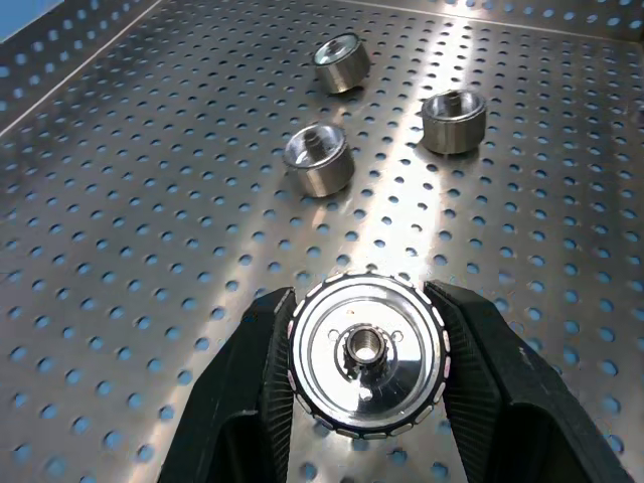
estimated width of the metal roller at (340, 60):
0.039 m
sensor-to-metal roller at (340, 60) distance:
0.279 m
